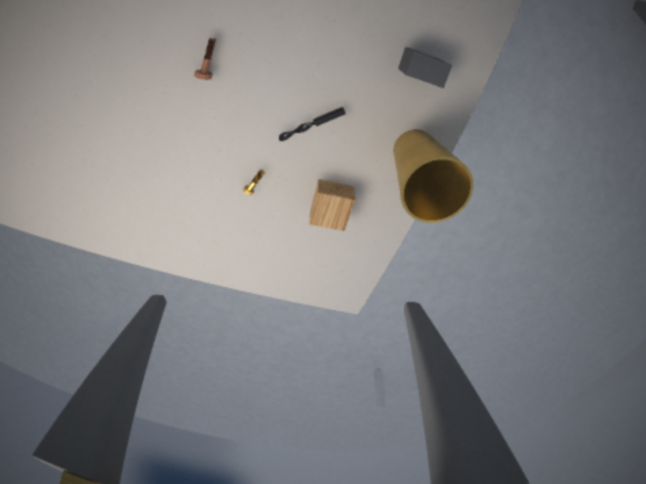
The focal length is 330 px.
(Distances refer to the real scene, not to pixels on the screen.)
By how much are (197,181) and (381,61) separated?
0.846 ft

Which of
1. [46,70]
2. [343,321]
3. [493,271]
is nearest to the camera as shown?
[46,70]

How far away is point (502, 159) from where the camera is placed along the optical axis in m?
1.297

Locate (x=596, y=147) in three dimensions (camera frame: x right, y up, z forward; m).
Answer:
(1.351, 0.462, 1.216)

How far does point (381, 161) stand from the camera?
37.9cm

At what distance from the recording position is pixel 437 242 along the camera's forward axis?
1601 millimetres

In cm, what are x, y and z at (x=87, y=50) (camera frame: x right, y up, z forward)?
(-26.6, 22.1, 27.0)

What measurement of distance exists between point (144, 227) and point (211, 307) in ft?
5.262

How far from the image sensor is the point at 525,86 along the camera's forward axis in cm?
107.6

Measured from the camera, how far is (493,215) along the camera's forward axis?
149.1cm

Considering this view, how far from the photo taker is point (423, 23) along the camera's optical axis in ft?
0.903

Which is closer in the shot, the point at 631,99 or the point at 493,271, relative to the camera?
the point at 631,99

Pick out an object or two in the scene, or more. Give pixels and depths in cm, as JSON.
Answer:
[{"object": "bolt", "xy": [253, 182], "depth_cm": 38.5}, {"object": "cup", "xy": [433, 181], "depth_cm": 35.4}, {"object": "block", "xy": [332, 205], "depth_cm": 38.2}]

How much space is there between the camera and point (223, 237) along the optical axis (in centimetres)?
45.1

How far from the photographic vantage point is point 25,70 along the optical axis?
0.266 metres

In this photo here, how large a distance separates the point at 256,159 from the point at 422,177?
0.192 m

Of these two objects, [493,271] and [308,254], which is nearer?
[308,254]

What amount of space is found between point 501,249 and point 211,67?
1728 millimetres
